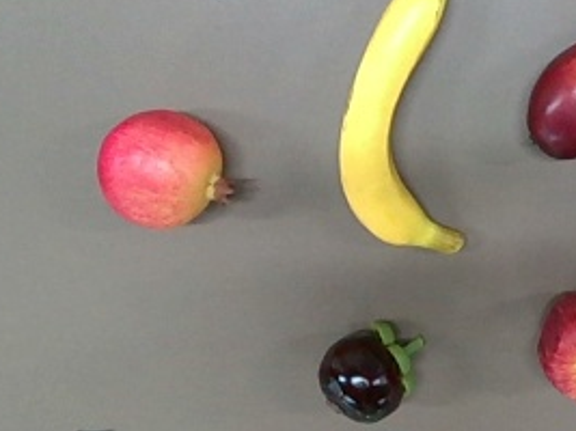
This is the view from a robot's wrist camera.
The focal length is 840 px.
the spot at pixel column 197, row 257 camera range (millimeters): 621
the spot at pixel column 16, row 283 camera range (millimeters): 654
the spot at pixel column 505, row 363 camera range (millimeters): 597
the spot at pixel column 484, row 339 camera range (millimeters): 595
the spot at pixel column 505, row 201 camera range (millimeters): 564
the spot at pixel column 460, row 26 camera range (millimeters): 538
